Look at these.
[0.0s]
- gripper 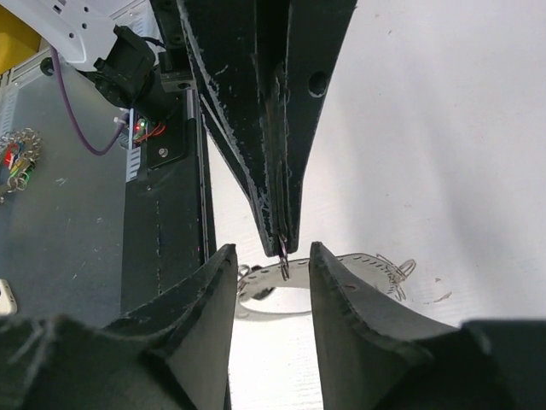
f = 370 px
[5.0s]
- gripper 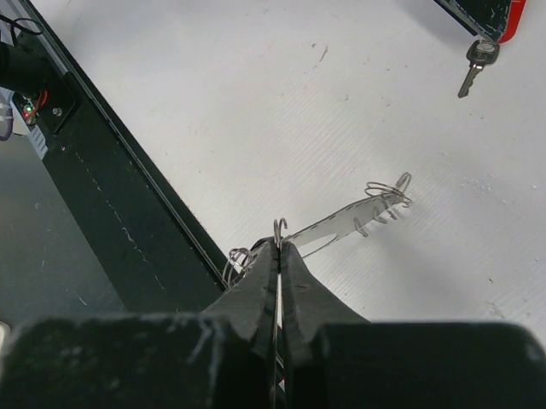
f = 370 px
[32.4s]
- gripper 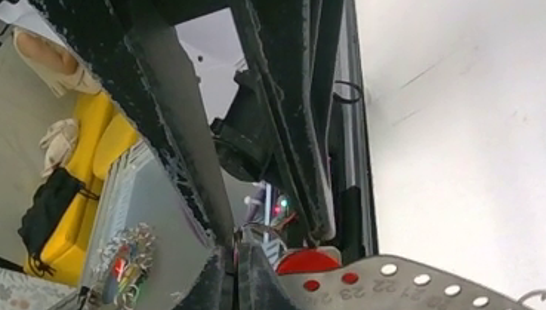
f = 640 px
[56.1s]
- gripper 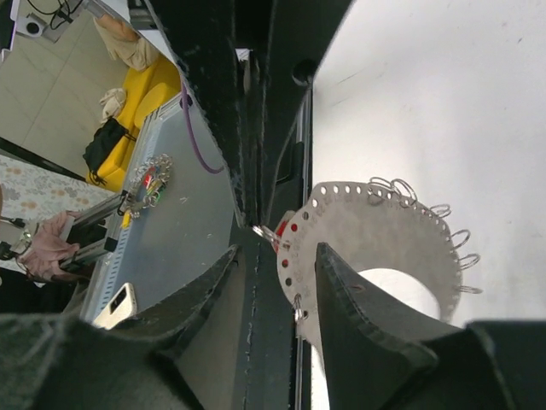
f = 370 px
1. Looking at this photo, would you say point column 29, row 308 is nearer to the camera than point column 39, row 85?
Yep
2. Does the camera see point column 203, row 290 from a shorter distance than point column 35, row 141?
Yep
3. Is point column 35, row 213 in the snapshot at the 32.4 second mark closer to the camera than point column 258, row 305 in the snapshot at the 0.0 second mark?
Nope
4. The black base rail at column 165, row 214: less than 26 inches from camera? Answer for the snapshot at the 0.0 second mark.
Yep
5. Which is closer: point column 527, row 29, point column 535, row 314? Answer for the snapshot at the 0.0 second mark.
point column 535, row 314
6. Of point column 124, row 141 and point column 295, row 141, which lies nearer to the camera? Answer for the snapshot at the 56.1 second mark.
point column 295, row 141
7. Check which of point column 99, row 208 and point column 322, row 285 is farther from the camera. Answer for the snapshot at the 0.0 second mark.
point column 99, row 208
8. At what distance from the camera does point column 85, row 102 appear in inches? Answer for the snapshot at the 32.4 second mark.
123.8
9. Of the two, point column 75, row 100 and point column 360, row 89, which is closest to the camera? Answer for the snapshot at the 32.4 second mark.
point column 360, row 89
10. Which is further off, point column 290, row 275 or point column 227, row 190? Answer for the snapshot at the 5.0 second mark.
point column 227, row 190
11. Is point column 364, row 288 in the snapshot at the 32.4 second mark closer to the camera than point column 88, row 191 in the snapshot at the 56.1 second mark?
Yep
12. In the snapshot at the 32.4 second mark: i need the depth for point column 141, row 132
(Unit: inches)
6.3
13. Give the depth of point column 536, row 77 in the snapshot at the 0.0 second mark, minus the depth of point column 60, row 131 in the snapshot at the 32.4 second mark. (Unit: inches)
-100.9
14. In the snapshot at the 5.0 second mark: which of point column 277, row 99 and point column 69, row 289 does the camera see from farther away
point column 69, row 289
